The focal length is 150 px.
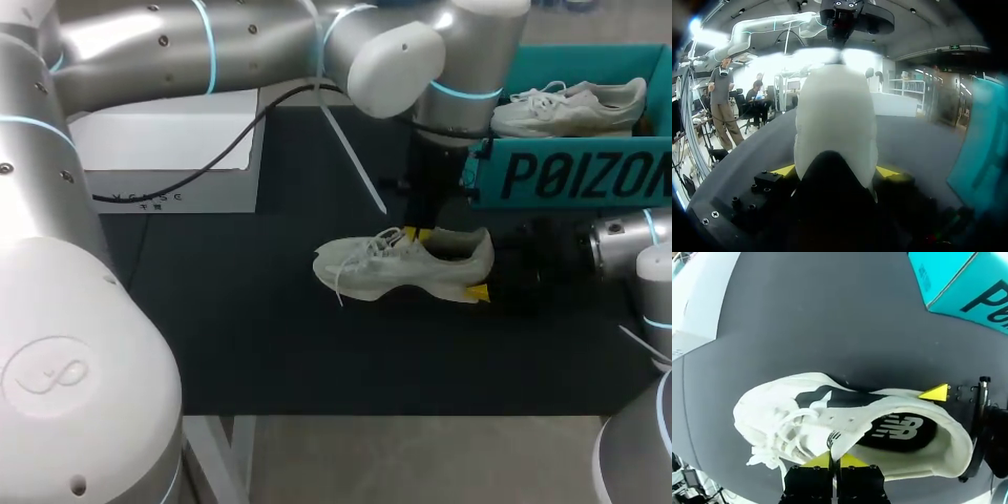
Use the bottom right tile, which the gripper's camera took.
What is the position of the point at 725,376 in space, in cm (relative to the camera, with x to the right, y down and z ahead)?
(-21.9, -0.8, 23.5)

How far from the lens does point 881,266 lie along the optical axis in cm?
20.2

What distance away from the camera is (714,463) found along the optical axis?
0.247m

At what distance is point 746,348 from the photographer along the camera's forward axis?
9.01 inches

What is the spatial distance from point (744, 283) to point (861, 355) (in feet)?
0.968

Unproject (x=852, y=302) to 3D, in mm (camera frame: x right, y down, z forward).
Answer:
(19, -113, 208)

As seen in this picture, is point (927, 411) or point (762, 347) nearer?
point (927, 411)

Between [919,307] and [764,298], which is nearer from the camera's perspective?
[919,307]

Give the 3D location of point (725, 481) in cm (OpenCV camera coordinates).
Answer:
(-29.8, 25.9, 24.4)

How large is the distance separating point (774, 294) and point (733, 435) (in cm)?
27.9

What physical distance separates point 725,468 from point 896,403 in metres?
0.397

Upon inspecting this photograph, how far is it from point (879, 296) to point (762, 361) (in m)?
0.209

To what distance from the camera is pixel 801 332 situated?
0.217 metres

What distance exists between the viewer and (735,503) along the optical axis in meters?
1.110

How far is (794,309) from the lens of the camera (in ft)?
0.717

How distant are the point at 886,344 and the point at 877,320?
1.50 inches

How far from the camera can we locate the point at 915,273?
195 mm

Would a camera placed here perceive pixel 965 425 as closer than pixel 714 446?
Yes

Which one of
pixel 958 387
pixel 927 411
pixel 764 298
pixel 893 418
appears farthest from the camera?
pixel 764 298

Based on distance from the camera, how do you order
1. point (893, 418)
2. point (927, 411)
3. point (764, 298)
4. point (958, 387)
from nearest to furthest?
point (927, 411) < point (893, 418) < point (958, 387) < point (764, 298)

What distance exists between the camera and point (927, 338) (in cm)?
19.5

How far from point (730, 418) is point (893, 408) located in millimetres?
287

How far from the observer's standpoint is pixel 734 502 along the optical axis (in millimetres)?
1111
